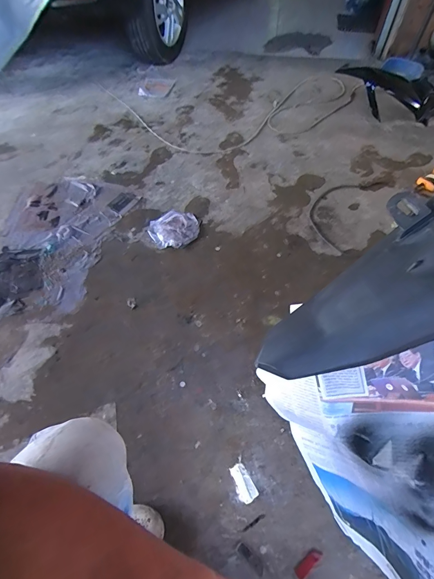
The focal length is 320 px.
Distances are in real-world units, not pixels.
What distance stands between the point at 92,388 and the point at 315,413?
61.6 centimetres

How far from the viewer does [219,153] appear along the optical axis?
1654 millimetres

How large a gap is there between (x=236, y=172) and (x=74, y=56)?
169.8 cm

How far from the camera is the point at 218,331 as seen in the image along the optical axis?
39.50 inches

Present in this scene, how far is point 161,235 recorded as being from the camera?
125.5 centimetres

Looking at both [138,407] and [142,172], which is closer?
[138,407]

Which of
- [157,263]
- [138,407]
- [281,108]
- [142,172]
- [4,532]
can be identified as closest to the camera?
[4,532]

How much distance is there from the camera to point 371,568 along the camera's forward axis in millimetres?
666

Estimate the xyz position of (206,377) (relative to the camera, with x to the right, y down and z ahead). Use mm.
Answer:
(-28, 246, 909)

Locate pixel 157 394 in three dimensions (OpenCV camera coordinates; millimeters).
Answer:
(-162, 283, 875)

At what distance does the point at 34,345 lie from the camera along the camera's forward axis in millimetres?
957

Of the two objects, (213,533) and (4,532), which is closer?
(4,532)

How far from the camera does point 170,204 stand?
1.389m

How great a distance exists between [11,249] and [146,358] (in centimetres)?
71.8

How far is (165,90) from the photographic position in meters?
2.160

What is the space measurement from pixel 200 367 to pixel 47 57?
2.492 metres

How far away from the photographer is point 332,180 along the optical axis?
155.9cm

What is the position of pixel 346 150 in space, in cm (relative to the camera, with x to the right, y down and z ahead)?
(70.7, -75.8, 176.6)

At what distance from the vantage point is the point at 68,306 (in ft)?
3.429

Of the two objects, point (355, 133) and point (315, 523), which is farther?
point (355, 133)

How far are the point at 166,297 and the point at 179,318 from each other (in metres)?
0.099

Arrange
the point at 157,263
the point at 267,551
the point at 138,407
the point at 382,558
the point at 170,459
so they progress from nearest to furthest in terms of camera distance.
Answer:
the point at 382,558 → the point at 267,551 → the point at 170,459 → the point at 138,407 → the point at 157,263

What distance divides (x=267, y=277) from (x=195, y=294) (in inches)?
10.26
